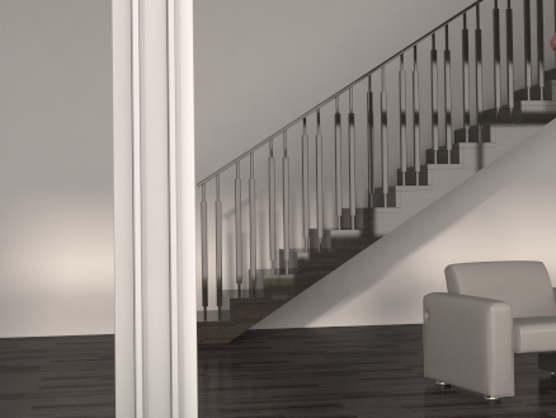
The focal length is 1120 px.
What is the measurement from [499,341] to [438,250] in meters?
4.30

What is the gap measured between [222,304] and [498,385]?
3917mm

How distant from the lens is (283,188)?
908 centimetres

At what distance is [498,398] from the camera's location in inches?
240

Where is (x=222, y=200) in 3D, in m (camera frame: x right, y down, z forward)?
(-0.49, -0.08, 10.00)

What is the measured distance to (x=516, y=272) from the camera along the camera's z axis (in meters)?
6.80

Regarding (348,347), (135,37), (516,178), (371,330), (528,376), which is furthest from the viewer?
(516,178)

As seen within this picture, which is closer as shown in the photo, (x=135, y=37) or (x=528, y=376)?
(x=135, y=37)

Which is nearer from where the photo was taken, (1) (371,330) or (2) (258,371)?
(2) (258,371)

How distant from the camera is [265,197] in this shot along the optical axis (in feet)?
33.0

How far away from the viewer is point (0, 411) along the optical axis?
608 cm

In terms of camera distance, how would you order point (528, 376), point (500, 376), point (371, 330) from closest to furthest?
point (500, 376) < point (528, 376) < point (371, 330)

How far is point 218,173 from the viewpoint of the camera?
8991 millimetres

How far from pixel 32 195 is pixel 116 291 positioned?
22.0 ft

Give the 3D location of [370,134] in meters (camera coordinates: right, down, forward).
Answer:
(0.75, -0.61, 9.18)

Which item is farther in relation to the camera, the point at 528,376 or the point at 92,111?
the point at 92,111

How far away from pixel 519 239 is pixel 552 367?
3.65 m

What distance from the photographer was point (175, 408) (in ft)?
10.4

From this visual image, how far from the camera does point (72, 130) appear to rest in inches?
386

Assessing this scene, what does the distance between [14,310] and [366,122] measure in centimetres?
350

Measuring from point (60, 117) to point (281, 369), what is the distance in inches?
139

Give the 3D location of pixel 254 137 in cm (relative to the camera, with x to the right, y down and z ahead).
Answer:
(-21, -64, 1004)

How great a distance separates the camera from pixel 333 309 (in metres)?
10.1
